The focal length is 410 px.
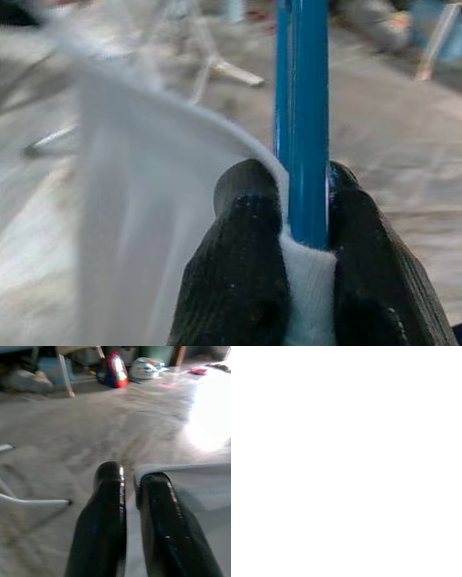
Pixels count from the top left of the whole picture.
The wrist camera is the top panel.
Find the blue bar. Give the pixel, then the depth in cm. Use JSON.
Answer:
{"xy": [303, 63], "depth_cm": 7.3}

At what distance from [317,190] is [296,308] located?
19 millimetres

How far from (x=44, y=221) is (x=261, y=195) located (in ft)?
3.47

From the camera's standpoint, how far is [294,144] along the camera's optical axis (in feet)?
0.23

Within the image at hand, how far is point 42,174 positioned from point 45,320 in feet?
1.32

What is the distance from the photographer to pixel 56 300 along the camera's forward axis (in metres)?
0.91

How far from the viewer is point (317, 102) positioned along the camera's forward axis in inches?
2.81

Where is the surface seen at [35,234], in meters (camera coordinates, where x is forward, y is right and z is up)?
(0.999, -0.457, -0.143)

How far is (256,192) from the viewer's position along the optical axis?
0.07 metres

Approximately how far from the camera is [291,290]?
6.2 centimetres

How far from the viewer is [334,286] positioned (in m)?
0.06

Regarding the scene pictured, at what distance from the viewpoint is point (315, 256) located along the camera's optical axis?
0.06m

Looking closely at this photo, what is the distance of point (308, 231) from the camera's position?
66mm

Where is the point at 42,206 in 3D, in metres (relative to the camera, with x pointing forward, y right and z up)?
(1.052, -0.465, -0.082)
